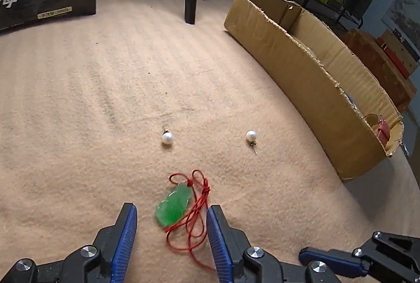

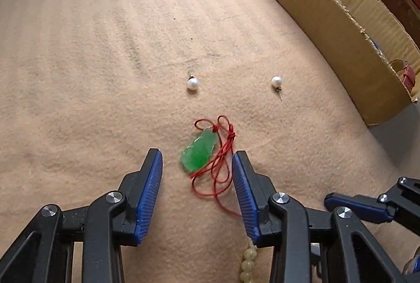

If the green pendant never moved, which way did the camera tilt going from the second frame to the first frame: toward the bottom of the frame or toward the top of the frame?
toward the top of the frame
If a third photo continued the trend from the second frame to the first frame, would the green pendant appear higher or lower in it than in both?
lower
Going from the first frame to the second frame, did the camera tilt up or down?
down
